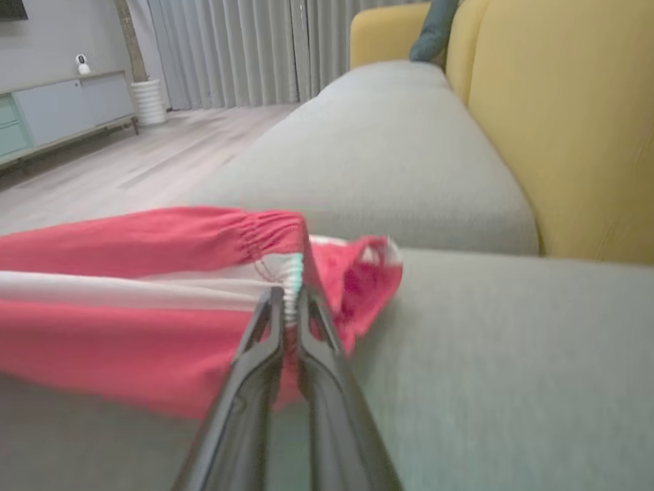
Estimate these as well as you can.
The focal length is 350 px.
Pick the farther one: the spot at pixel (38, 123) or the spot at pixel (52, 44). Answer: the spot at pixel (52, 44)
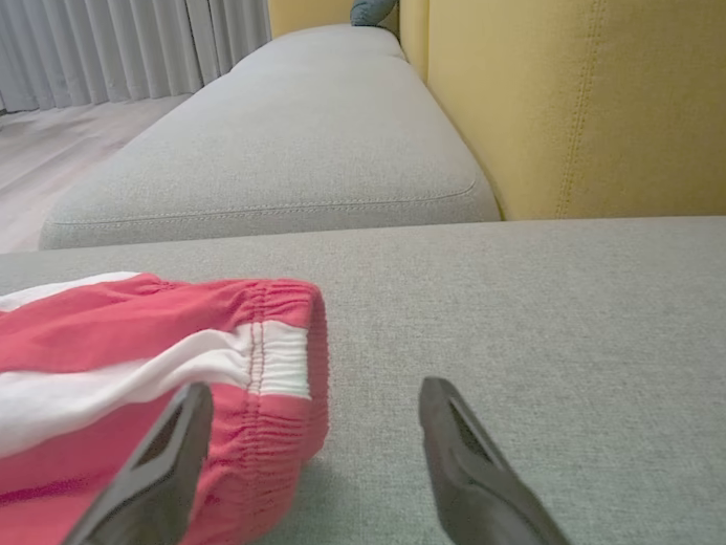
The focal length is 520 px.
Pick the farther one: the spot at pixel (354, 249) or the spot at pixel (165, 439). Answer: the spot at pixel (354, 249)
